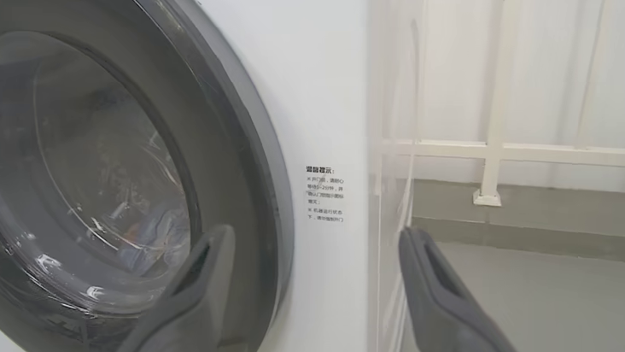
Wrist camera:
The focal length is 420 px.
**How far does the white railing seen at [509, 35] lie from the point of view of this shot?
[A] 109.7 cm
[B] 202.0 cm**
[A]

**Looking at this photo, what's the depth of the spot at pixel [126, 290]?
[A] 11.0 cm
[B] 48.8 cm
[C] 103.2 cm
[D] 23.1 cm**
[B]

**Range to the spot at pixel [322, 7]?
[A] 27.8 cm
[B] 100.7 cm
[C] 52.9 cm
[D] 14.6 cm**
[A]

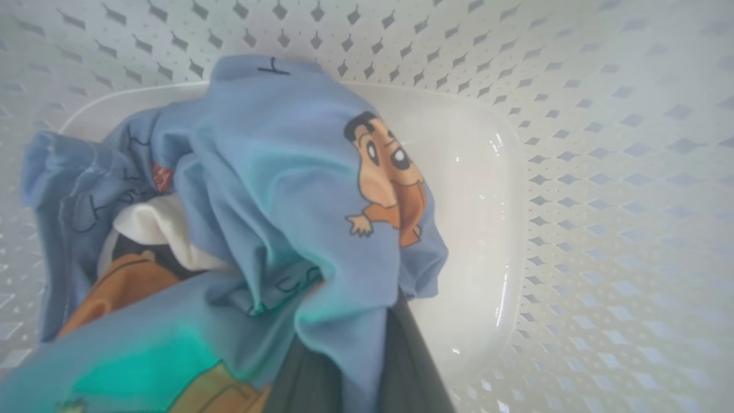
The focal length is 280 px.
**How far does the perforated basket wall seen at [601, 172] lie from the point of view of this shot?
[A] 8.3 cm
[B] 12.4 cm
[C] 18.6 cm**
[B]

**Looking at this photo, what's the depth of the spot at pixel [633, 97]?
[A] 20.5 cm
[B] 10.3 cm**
[B]

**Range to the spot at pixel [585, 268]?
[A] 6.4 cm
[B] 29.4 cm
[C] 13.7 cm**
[C]

